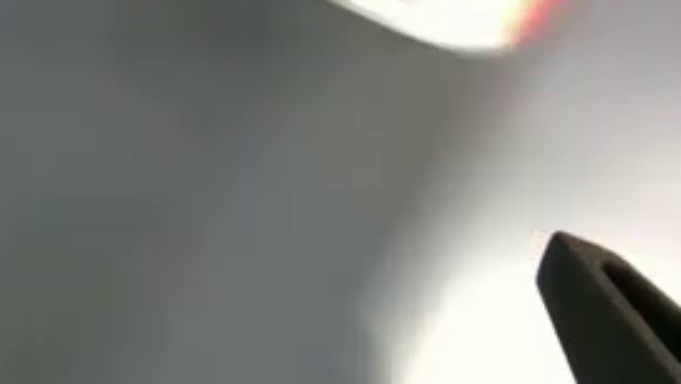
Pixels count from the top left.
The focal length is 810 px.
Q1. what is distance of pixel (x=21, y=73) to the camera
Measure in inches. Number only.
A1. 8.6

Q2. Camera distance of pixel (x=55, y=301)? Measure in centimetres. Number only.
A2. 19.7

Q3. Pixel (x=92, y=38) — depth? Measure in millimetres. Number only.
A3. 224

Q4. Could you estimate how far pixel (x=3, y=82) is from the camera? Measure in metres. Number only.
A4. 0.218

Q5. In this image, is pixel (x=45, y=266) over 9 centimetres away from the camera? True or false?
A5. true

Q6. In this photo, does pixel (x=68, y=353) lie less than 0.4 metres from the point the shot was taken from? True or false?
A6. true

